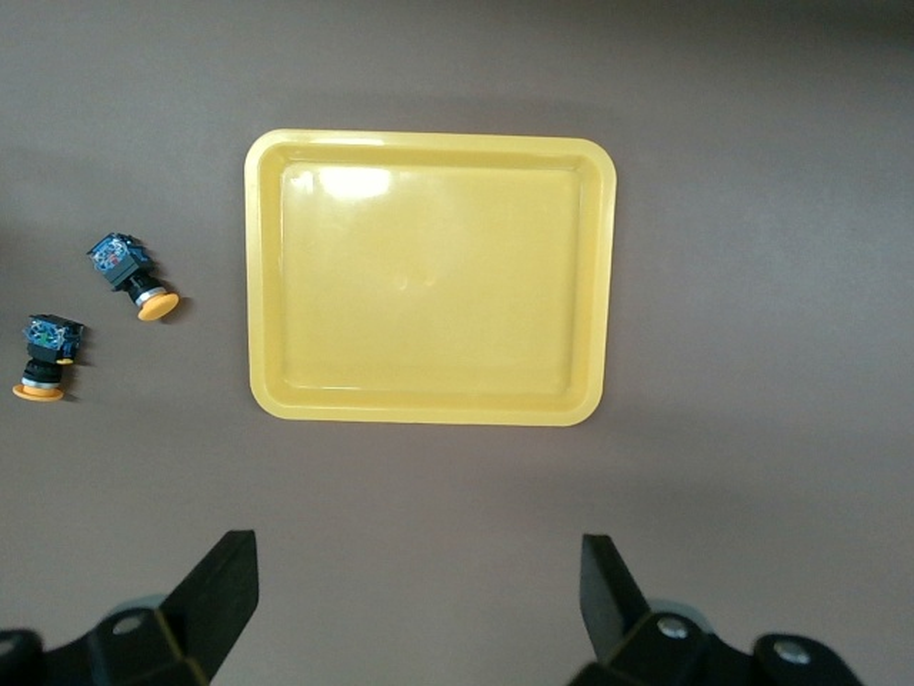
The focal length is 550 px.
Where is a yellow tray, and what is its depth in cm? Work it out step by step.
Location: (273, 286)
Edges: (247, 273), (608, 283)
Span in the image = sqrt((608 - 247)^2 + (283 - 273)^2) = 361 px
Real span ≈ 33.3 cm
Distance = focal length * real span / span in the image = 550 * 33.3 / 361 = 50.7 cm
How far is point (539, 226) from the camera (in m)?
0.528
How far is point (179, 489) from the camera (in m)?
0.564
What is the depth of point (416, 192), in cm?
52.3
